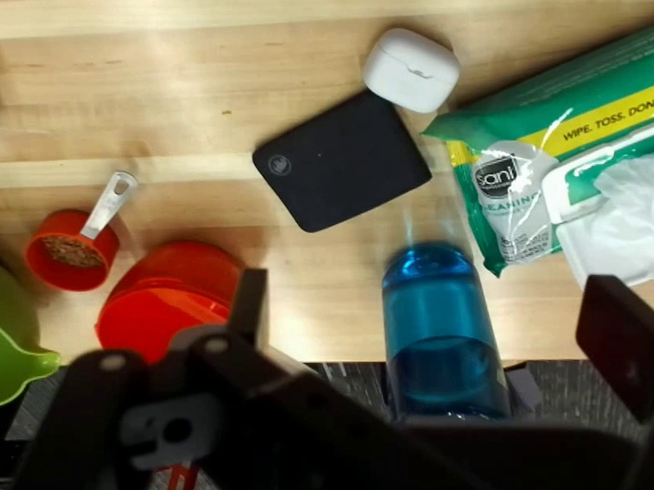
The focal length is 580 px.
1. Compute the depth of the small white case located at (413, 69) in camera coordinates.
~38.7 cm.
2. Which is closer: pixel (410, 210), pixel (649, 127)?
Pixel (649, 127).
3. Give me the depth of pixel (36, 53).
~41.9 cm.
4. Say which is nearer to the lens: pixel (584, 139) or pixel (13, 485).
Pixel (13, 485).
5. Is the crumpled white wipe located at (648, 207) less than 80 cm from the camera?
Yes.
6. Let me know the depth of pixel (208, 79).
~42.8 cm.
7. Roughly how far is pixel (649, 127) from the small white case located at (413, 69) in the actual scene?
~15.8 cm.
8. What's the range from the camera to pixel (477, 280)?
~51.4 cm.
